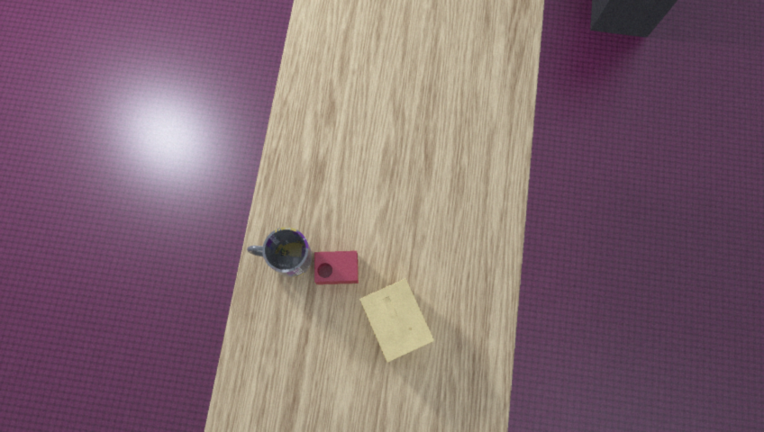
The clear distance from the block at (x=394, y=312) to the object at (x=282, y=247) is 111 mm.
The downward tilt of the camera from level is 76 degrees.
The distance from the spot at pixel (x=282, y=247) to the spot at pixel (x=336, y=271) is 120 mm.
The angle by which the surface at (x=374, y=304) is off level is 0 degrees.
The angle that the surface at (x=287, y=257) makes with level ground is 0 degrees.
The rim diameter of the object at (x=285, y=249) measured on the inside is 70 mm.
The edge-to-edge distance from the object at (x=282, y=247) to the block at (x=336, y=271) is 5 mm.
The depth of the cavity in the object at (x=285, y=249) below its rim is 91 mm.
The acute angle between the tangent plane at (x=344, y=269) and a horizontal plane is 0 degrees.
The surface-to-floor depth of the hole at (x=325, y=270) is 26 mm.
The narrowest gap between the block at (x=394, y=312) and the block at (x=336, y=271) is 34 mm.
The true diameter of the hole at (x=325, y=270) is 27 mm.
